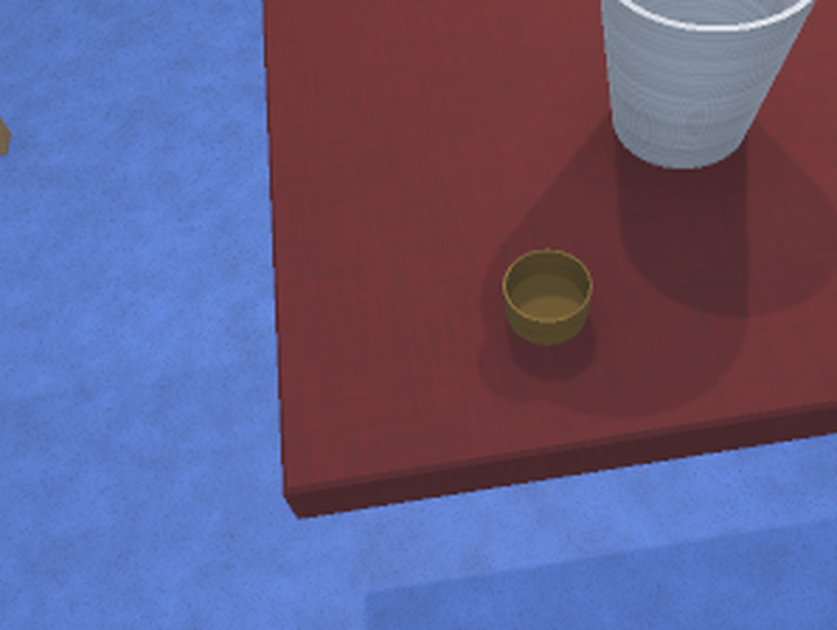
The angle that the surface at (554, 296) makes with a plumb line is 90 degrees.
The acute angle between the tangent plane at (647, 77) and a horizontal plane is 81 degrees.
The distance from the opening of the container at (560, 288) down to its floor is 1.5 centimeters.
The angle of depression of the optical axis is 56 degrees.
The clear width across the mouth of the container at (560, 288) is 3.3 centimeters.
